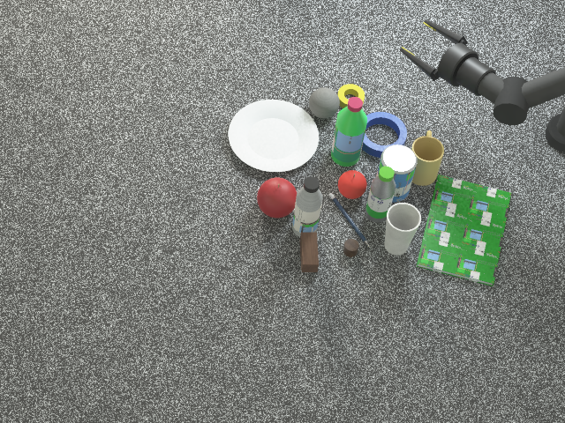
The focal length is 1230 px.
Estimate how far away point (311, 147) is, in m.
2.607
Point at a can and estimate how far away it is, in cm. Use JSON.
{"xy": [401, 168], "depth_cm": 247.4}
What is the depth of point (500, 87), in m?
2.406
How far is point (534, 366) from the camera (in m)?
2.372
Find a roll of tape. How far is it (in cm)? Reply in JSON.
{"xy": [385, 121], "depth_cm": 266.2}
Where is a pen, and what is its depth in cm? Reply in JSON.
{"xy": [349, 218], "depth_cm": 252.1}
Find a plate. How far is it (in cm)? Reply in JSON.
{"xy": [273, 136], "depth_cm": 263.0}
